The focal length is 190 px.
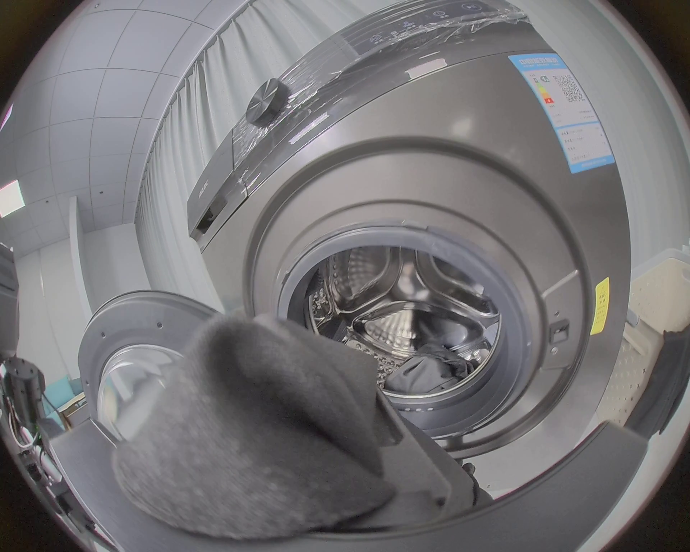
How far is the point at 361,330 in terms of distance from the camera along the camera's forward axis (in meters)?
0.589

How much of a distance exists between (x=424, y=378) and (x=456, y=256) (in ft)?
1.010

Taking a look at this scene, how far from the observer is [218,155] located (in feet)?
0.732

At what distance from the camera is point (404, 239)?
0.507ft

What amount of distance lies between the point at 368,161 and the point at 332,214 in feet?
0.205

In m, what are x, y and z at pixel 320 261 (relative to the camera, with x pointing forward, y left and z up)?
(0.203, 0.028, 0.015)

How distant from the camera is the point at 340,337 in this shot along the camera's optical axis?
529 millimetres

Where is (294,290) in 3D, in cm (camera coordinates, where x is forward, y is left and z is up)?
(23.3, 6.6, -2.0)

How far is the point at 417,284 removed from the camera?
44.3 cm

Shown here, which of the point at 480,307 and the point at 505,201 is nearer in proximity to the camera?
the point at 505,201

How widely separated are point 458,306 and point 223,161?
55.7 cm

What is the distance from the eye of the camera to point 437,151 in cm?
12.1

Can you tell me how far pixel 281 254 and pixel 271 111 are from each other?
0.552 feet

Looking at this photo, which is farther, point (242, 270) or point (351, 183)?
point (242, 270)

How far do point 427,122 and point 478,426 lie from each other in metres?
0.343

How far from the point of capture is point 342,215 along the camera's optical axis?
0.181 meters

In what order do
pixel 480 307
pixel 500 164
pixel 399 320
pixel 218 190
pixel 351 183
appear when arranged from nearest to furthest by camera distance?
pixel 500 164 → pixel 351 183 → pixel 218 190 → pixel 480 307 → pixel 399 320

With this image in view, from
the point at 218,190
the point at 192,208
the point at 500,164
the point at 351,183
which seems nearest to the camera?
the point at 500,164

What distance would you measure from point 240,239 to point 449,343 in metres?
0.562

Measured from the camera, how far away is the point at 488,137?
98 millimetres

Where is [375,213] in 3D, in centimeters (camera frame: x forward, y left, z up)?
(16.5, -2.7, 5.7)

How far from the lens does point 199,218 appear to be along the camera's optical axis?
0.266 metres

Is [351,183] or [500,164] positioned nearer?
[500,164]
